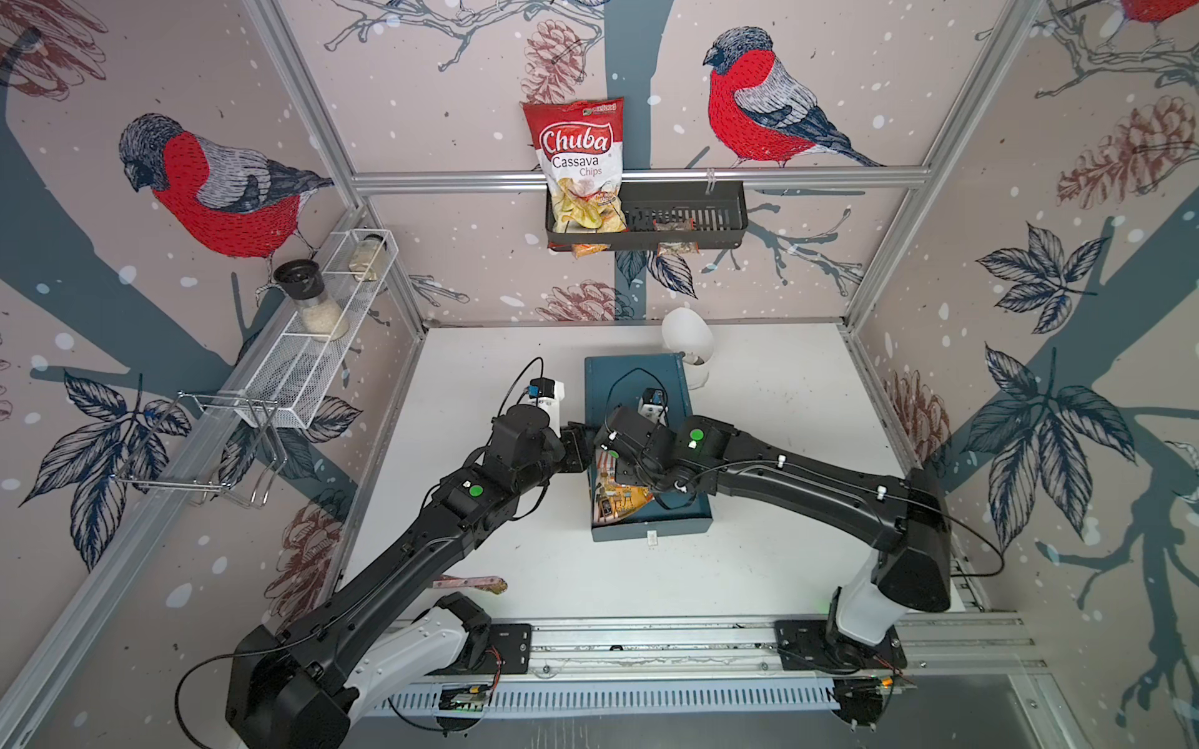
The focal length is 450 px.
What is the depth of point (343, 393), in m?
0.952
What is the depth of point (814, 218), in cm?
107.1
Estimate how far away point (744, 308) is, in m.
1.249
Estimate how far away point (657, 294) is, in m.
1.222
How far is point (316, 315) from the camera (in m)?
0.744
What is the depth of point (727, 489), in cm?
50.5
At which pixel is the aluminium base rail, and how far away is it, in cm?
(717, 640), 75.7 cm
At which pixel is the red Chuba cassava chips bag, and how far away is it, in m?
(580, 141), 0.822 m
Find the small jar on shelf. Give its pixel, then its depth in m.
(363, 266), 0.843 m
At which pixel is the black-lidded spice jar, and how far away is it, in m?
(323, 318), 0.741 m
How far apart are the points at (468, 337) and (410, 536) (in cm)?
79.0
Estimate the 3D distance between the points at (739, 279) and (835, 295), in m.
0.275
